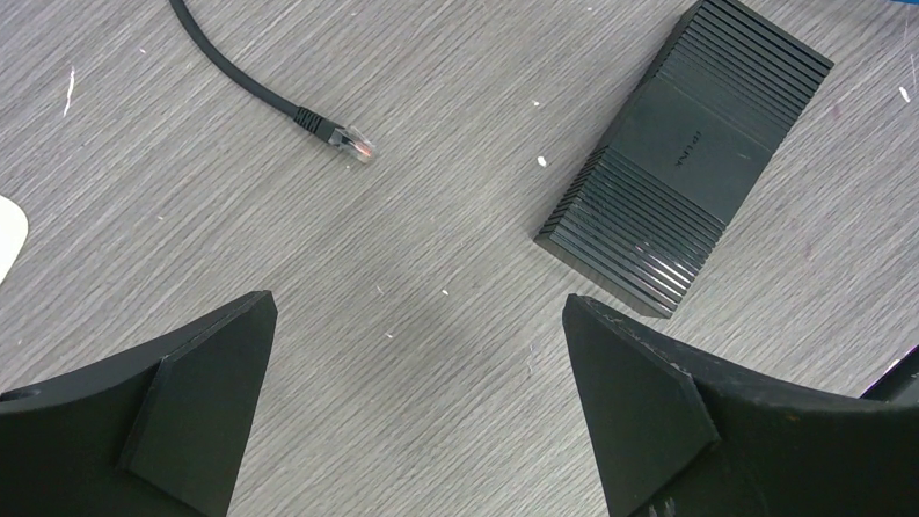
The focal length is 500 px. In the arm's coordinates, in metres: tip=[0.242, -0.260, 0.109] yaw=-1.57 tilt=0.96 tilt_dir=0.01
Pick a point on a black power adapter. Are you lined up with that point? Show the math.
Black power adapter: at (657, 191)
Spot straight below the gripper: (422, 298)
Error right in the image ≈ 0.105 m
Error up in the image ≈ 0.048 m
Image right, in the arm's axes = (cos(yaw), sin(yaw)) = (cos(-1.57), sin(-1.57)) = (0.001, -1.000)
Image up, in the arm's axes = (-sin(yaw), cos(yaw)) = (1.000, 0.001)
Move = error right × image right + error up × image up = 0.105 × (0.001, -1.000) + 0.048 × (1.000, 0.001) = (0.048, -0.105) m
Goal = tip + move = (0.242, -0.260) + (0.048, -0.105) = (0.290, -0.365) m
Distance to move = √(0.048² + (-0.105)²) = 0.115 m
Lined up (within 0.02 m)? 0.115 ≥ 0.02, so no
